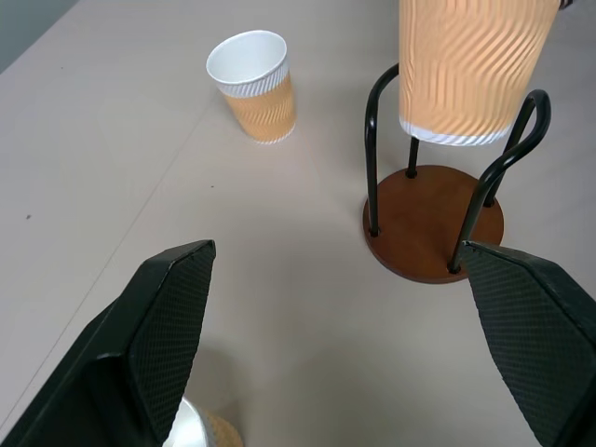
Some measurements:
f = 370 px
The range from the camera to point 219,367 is 27 centimeters.
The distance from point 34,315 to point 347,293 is 28 centimeters.
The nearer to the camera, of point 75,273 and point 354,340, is point 354,340.
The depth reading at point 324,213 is 32 centimeters.
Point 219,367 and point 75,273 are 18 centimeters apart.
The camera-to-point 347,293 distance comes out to 28 centimeters.
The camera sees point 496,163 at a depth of 19 centimeters.
